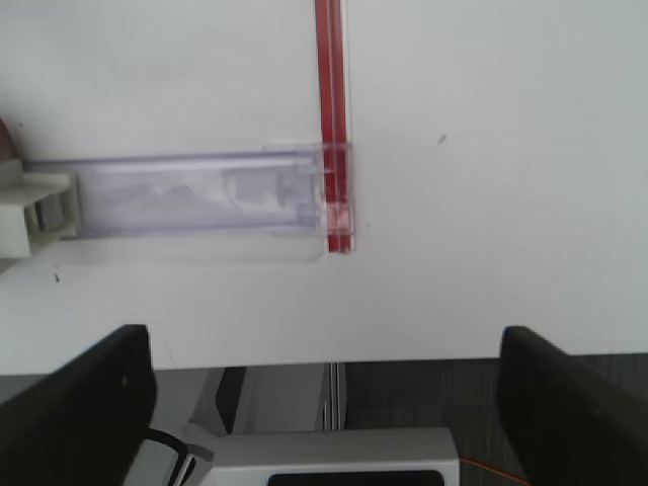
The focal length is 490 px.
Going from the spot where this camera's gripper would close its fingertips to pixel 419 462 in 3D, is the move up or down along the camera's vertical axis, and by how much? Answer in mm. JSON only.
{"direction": "down", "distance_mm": 72}

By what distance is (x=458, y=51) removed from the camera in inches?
7.64

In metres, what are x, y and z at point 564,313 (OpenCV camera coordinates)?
(0.110, 0.039, 0.230)

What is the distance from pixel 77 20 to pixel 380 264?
0.157m

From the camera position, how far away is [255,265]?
0.223 m

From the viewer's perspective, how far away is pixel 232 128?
20.4 centimetres

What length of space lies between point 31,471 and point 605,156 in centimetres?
21.8

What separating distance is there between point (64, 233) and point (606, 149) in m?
0.225

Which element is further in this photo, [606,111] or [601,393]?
[606,111]

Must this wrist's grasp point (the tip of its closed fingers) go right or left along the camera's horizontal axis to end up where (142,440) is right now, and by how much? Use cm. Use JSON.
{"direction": "left", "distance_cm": 4.2}

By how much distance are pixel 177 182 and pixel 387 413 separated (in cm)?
99.2

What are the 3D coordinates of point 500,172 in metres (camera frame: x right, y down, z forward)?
(0.073, -0.023, 0.209)

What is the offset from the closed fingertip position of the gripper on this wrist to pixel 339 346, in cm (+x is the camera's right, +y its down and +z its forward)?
(0.6, 2.4, 11.7)

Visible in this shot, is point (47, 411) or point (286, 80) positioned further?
point (286, 80)

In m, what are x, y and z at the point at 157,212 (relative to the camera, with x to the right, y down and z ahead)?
(-0.074, -0.007, 0.215)

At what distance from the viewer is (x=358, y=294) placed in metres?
0.227

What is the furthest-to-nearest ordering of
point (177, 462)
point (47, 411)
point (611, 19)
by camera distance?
1. point (177, 462)
2. point (611, 19)
3. point (47, 411)

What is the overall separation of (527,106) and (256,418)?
49.3 centimetres

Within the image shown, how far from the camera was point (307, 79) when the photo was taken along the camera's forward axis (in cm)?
19.8

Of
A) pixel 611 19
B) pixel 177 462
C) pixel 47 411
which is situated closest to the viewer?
pixel 47 411

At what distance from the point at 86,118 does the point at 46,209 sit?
4.1 centimetres

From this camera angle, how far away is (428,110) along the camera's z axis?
20.1 cm

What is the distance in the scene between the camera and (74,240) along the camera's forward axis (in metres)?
0.220

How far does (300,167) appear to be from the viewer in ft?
0.684

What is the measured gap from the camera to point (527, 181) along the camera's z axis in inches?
8.28

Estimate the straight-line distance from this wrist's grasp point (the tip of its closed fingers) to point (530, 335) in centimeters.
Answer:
4.7
